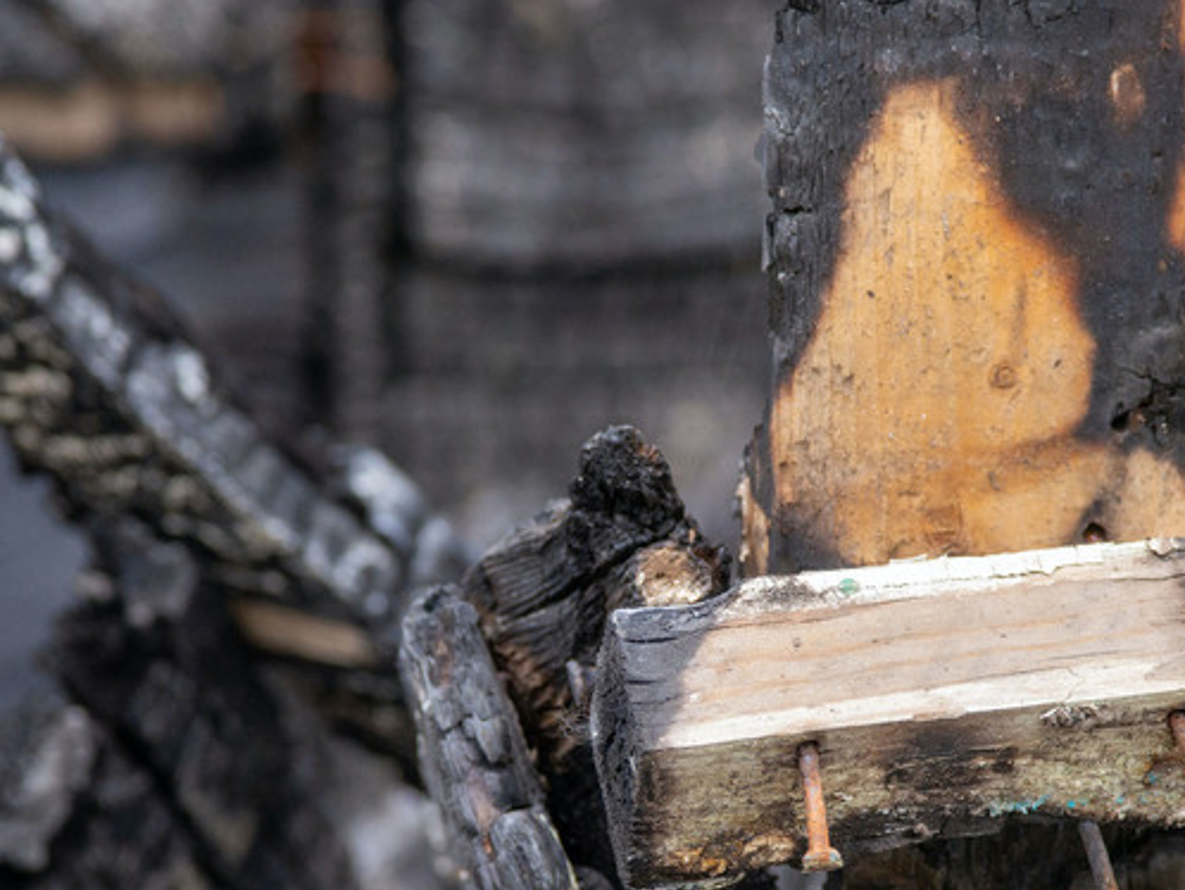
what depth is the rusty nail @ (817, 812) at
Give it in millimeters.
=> 430mm
